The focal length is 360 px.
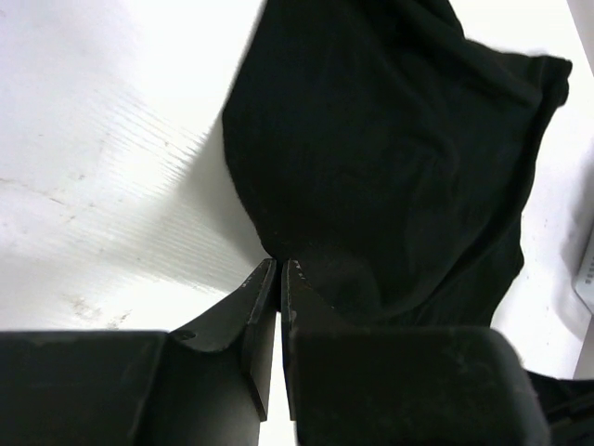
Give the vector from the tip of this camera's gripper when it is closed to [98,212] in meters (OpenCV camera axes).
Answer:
(-0.095, -0.025, 0.038)

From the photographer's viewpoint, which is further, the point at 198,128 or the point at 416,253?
the point at 416,253

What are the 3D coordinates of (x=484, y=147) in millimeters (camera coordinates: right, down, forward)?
(207, -87, 384)

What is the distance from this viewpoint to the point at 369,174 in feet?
0.955

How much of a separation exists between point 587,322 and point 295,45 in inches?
30.24

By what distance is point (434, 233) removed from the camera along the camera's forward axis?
355mm

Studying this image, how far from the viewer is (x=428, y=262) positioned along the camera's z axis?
35.3cm

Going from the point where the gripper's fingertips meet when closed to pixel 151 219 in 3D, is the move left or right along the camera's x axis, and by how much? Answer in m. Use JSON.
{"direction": "left", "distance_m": 0.073}

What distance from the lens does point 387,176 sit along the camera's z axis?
303 mm

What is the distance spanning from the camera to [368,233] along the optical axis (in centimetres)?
30.2

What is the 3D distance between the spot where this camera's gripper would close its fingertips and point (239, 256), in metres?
0.093

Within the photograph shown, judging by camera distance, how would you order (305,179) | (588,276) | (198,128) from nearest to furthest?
(198,128) → (305,179) → (588,276)

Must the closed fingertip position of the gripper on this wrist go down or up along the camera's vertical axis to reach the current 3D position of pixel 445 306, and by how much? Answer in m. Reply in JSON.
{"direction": "down", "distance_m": 0.067}

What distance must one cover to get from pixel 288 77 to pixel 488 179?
277 millimetres

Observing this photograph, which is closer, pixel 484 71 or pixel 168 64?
pixel 168 64

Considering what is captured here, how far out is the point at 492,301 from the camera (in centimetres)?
43.5

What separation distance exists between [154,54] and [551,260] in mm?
600

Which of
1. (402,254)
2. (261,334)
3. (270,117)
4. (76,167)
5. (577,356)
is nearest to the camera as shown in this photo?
(261,334)

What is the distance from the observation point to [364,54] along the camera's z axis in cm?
27.2

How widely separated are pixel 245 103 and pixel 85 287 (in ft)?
0.457

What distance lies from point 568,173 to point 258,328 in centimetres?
62.3

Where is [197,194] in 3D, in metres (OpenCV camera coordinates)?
(-0.055, -0.020, 0.216)

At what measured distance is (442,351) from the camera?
0.033m

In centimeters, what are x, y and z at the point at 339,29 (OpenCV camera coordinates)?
(3.5, -14.1, 25.5)

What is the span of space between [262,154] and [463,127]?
0.232 m

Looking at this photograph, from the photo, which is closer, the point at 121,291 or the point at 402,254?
the point at 121,291

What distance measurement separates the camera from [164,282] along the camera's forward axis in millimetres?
212
